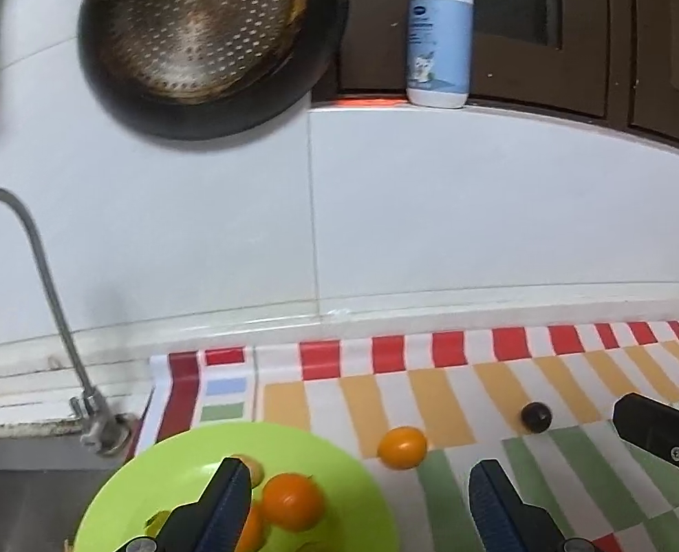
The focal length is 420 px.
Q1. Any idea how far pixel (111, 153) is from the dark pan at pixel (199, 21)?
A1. 0.145 m

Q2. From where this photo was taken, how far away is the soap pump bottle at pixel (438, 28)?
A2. 0.337 m

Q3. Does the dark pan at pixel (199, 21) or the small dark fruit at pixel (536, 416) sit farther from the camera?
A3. The small dark fruit

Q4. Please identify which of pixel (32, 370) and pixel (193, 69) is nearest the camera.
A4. Pixel (193, 69)

